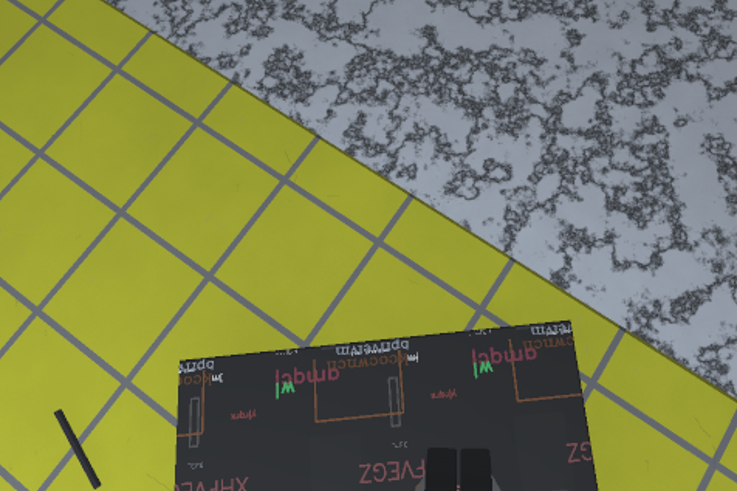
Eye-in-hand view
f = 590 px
Looking at this frame, should the TCP go left to align with the driver bit near (78,449)? Answer: yes
Exercise: find the lateral displacement from the fingertips to the box near (361,443). [centimeters] Answer: Estimate: 3.8 cm to the left.
Left or right: where is the spot at pixel (13,107) relative to the jaws? Answer: My answer: left.
Looking down the gripper's axis, how far ahead of the tips is the box near (361,443) in centimeters? Answer: 6.7 cm along the approach axis.
Please find the distance between the spot at pixel (459,329) and the gripper's fingertips. [centimeters] Answer: The gap is 12.2 cm.
